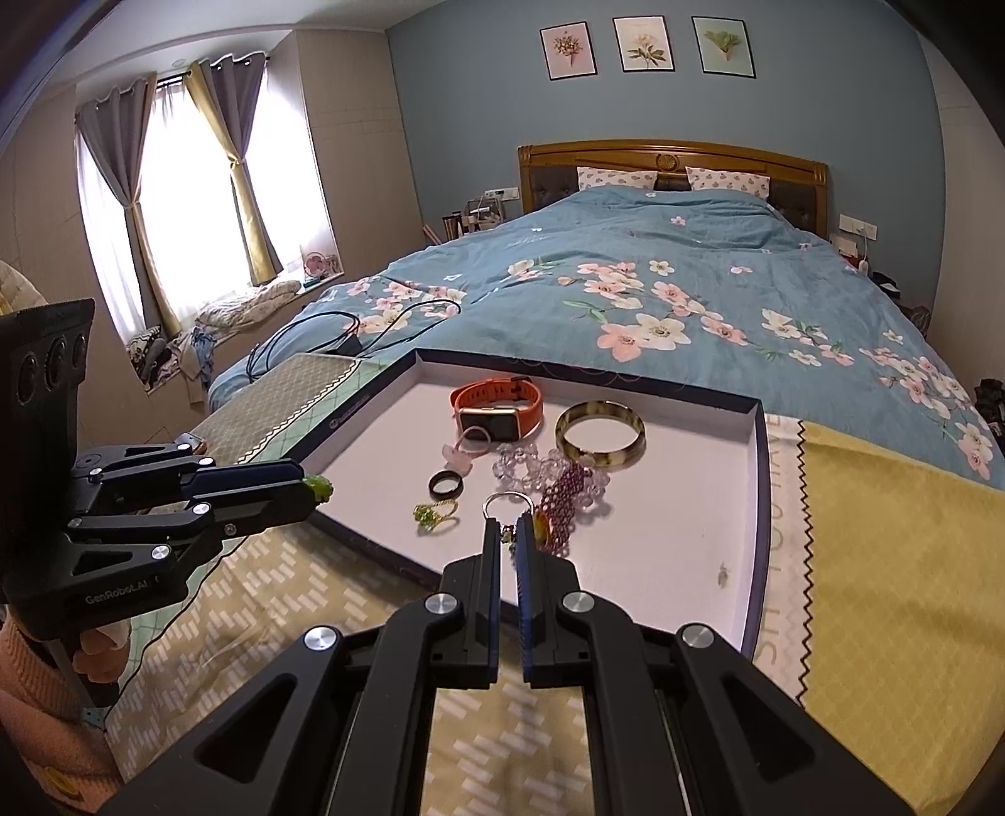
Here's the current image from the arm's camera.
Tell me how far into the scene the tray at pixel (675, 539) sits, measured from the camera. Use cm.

19.0 centimeters

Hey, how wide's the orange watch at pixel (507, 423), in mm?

61 millimeters

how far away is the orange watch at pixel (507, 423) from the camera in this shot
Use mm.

262 millimeters

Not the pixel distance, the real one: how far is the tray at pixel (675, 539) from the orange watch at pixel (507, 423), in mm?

133 millimeters

